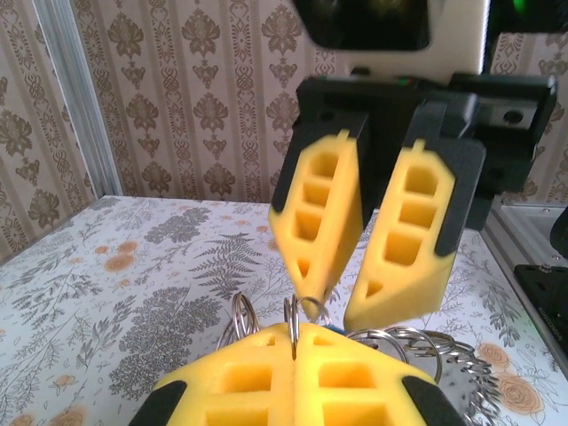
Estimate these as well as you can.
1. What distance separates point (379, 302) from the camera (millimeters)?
106
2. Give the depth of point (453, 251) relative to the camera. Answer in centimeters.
10.3
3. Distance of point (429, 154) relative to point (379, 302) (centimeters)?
5.1
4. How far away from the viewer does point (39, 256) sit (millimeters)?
521
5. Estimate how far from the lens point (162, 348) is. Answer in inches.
14.3
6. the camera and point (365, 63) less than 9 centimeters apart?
No.
